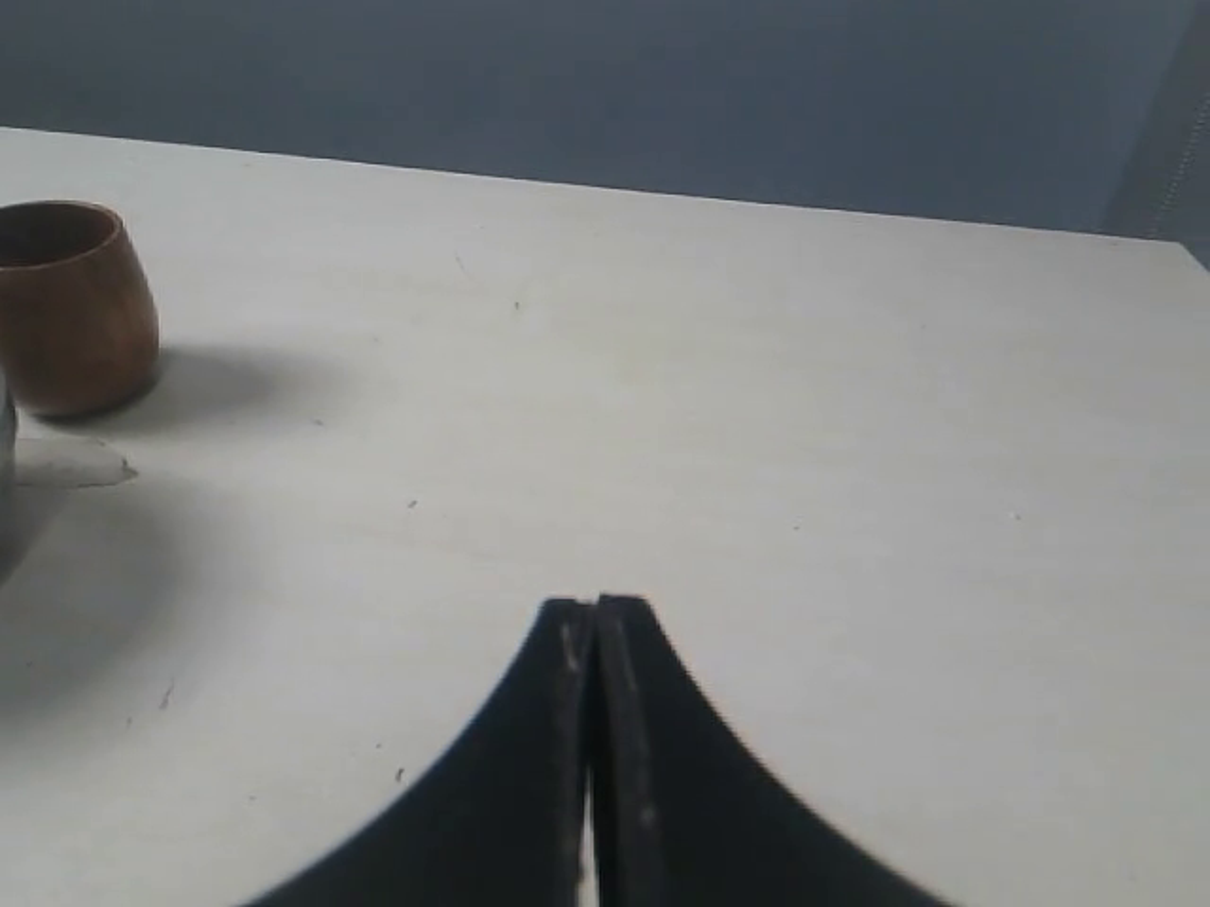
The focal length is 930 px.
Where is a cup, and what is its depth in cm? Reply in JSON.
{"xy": [78, 310], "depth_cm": 37.9}
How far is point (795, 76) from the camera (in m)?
0.839
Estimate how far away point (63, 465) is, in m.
0.388
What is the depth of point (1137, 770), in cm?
30.8
